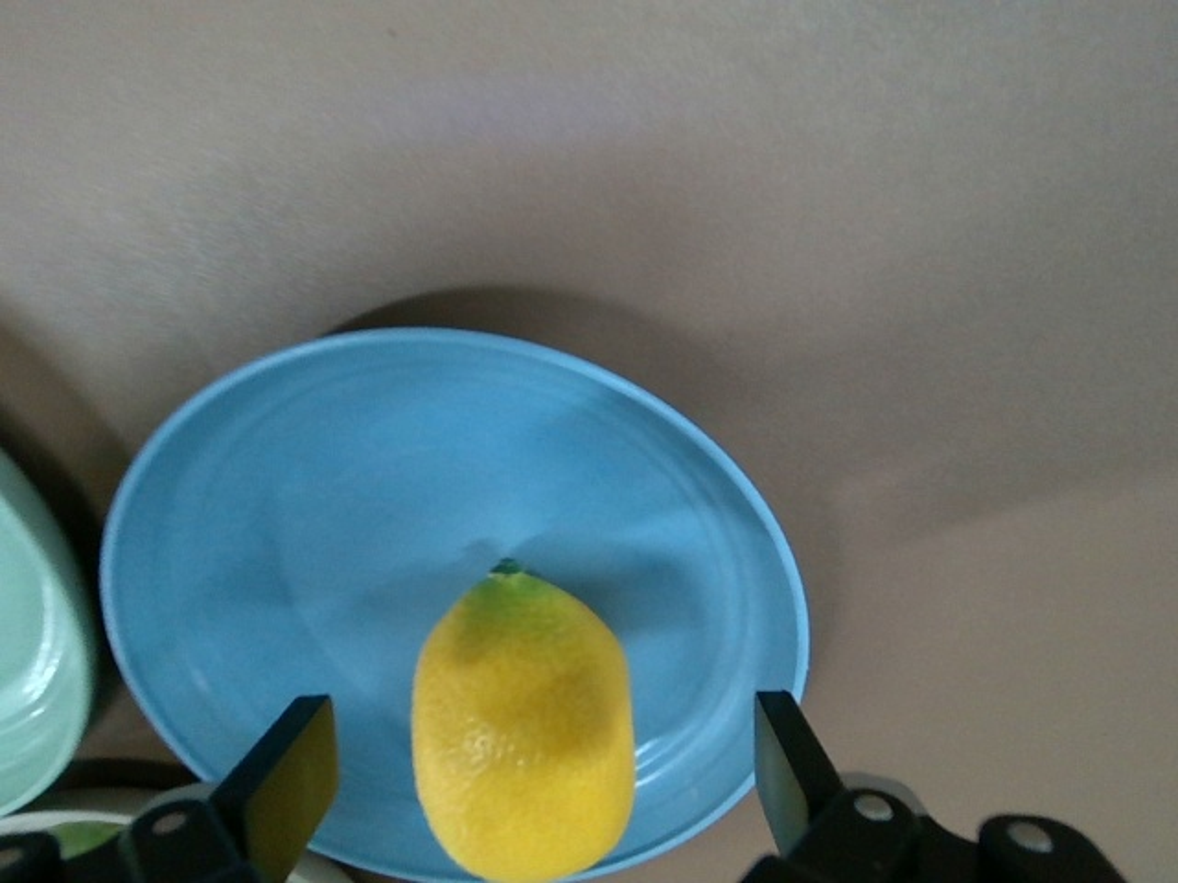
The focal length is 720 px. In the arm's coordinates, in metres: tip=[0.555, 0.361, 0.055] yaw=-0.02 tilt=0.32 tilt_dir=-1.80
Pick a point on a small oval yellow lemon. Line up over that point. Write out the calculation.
Small oval yellow lemon: at (521, 722)
Going straight down, the gripper lands at: (562, 606)
Gap right in the picture ≈ -0.008 m
Gap up in the picture ≈ -0.017 m
Picture right, in the arm's axes = (cos(yaw), sin(yaw)) = (cos(-0.02), sin(-0.02)) = (1.000, -0.020)
Picture up, in the arm's axes = (-sin(yaw), cos(yaw)) = (0.020, 1.000)
Move = gap right × picture right + gap up × picture up = -0.008 × (1.000, -0.020) + (-0.017) × (0.020, 1.000) = (-0.008, -0.017) m
Goal = tip + move = (0.555, 0.361) + (-0.008, -0.017) = (0.547, 0.344) m
Distance to move = √((-0.008)² + (-0.017)²) = 0.019 m
Lined up to begin with (within 0.02 m)? 0.019 < 0.02, so yes
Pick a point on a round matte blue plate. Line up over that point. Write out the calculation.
Round matte blue plate: at (278, 497)
Going straight down, the gripper lands at: (562, 606)
Gap right in the picture ≈ -0.083 m
Gap up in the picture ≈ 0.022 m
Picture right, in the arm's axes = (cos(yaw), sin(yaw)) = (cos(-0.02), sin(-0.02)) = (1.000, -0.020)
Picture up, in the arm's axes = (-sin(yaw), cos(yaw)) = (0.020, 1.000)
Move = gap right × picture right + gap up × picture up = -0.083 × (1.000, -0.020) + 0.022 × (0.020, 1.000) = (-0.083, 0.024) m
Goal = tip + move = (0.555, 0.361) + (-0.083, 0.024) = (0.472, 0.385) m
Distance to move = √((-0.083)² + 0.024²) = 0.086 m
Lined up to begin with (within 0.02 m)? 0.086 ≥ 0.02, so no
